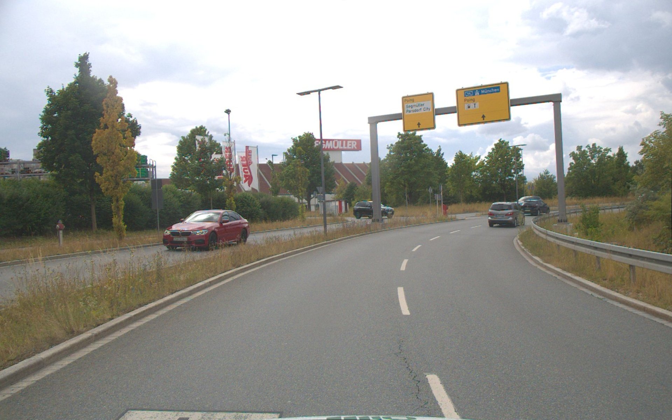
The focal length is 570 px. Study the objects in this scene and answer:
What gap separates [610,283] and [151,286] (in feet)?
28.8

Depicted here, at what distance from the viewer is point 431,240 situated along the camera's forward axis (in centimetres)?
2481

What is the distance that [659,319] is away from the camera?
8.16 m

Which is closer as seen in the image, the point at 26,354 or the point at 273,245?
the point at 26,354

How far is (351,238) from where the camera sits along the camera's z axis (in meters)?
26.2

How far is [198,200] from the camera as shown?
152 feet

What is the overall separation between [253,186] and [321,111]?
29492 millimetres

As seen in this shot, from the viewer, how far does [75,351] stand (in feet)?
19.4

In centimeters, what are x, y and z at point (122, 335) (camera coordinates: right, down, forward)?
(-261, 147, 674)

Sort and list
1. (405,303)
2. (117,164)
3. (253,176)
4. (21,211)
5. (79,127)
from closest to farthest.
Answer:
(405,303), (117,164), (21,211), (79,127), (253,176)

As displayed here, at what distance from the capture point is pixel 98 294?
983 cm

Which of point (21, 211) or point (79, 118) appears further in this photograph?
point (79, 118)

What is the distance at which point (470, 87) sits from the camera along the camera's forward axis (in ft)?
107

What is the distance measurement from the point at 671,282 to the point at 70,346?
34.0 feet

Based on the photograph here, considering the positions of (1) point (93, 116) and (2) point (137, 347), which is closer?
(2) point (137, 347)

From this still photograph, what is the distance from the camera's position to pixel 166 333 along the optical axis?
6.92 meters

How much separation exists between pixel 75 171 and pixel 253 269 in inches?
961

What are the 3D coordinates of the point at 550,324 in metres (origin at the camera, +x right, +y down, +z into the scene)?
(2.84, 1.52, 7.66)

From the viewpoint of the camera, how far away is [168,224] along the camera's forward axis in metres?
39.5

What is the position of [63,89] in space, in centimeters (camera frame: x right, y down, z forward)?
(-1561, -628, 3170)

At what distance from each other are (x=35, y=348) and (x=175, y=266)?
6.00 m

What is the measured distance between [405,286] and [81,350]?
6558mm

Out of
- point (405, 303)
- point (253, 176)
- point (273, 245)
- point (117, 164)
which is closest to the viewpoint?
point (405, 303)
